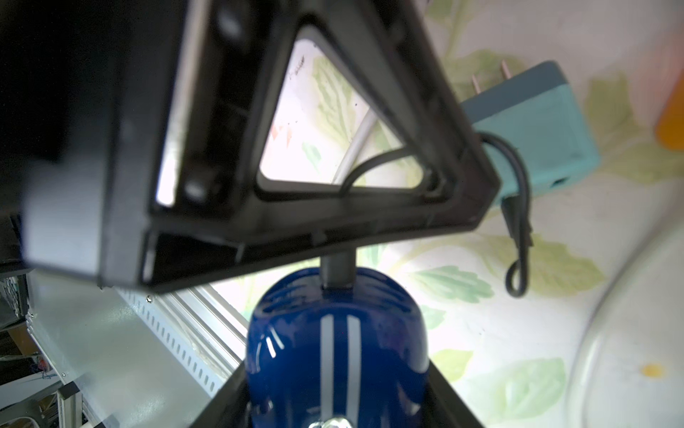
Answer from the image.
Question: What's the camera depth reading for the spot at (596, 177), in millimetres? No need to be exact.
Answer: ~114 mm

Question: Tell me the depth offset from the spot at (280, 363) to the spot at (206, 328). (in millimetres) No need to be exact.
Answer: ~209 mm

Question: depth from camera for the glossy blue electric shaver @ (333, 352)
(in millimetres) No need to be exact.
Answer: ~62 mm

Question: From the camera, how far is the spot at (605, 102), in millimetres? No need to be exact.
Answer: ~109 mm

Question: Give the depth of the spot at (608, 201) relative to the camera. (in millimetres) No need to be exact.
Answer: ~114 mm

Question: I'd like the distance from the camera to the spot at (555, 90). (in millimetres) No need to be exact.
Answer: ~96 mm

Question: Estimate how far from the lens the spot at (587, 369) is. (in millimetres) No need to be exact.
Answer: ~131 mm

Question: How long would a straight line from the glossy blue electric shaver @ (333, 352) to the spot at (605, 102) be, in millimetres? No need to be exact.
Answer: ~155 mm

